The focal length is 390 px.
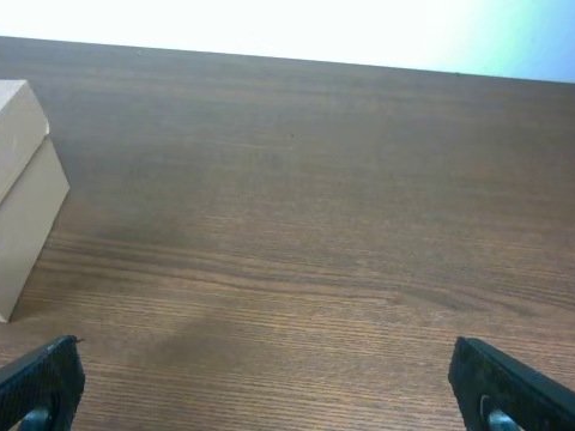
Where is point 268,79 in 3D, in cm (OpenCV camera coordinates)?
(-2.5, -18.4, 52.4)

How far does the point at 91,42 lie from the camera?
1.883 ft

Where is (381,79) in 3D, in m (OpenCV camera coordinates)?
(0.132, -0.192, 0.553)

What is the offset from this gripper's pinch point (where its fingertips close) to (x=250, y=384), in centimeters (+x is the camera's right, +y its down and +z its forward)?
(-1.7, 6.5, 13.3)

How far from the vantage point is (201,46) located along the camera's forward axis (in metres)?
0.575

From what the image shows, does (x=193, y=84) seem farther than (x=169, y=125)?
Yes

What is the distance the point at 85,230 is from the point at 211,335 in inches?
5.55

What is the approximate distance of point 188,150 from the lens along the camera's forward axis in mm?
391

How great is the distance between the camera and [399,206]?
0.356m

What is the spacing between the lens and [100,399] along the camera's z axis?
21.3 centimetres

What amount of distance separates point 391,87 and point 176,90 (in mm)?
287

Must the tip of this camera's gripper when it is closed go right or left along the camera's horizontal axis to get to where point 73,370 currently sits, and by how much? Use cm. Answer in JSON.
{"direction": "left", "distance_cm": 4.5}

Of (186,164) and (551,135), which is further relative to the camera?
(551,135)

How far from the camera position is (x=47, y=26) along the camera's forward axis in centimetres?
55.9

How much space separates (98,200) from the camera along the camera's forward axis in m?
0.327

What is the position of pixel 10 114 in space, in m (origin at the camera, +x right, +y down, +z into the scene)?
(-0.176, -0.064, 0.237)

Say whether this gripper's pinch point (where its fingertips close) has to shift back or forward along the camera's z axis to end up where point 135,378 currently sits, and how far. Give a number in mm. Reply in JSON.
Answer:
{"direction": "forward", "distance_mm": 128}

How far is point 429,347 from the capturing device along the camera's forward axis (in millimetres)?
256

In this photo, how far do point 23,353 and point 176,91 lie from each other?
35.0cm

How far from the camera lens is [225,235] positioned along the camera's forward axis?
311mm

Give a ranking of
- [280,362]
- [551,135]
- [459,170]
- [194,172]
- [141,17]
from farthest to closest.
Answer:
[141,17] > [551,135] > [459,170] > [194,172] > [280,362]

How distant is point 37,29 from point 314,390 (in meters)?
0.641

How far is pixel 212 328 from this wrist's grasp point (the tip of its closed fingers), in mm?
167

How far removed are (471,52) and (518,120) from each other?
0.465 ft

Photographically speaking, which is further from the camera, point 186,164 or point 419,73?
point 419,73

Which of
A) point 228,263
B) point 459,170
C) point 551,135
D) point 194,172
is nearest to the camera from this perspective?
point 228,263

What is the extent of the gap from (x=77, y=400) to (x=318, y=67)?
21.60 inches
